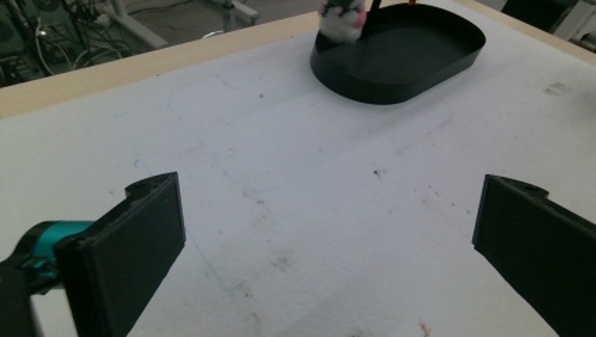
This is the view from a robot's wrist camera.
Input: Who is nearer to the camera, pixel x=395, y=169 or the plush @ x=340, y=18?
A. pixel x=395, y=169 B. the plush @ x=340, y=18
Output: A. pixel x=395, y=169
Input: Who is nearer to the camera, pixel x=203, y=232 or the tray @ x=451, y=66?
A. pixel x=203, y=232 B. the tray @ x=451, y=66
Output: A. pixel x=203, y=232
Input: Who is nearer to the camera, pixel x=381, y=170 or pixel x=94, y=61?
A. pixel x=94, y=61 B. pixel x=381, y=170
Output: B. pixel x=381, y=170
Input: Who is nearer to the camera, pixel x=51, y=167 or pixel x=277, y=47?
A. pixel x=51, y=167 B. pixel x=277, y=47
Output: A. pixel x=51, y=167
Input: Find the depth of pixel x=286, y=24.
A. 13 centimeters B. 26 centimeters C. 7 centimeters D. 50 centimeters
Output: D. 50 centimeters
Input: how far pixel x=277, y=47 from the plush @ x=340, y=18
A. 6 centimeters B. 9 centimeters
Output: B. 9 centimeters
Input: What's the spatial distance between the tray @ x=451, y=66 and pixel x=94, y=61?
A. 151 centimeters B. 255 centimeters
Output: A. 151 centimeters
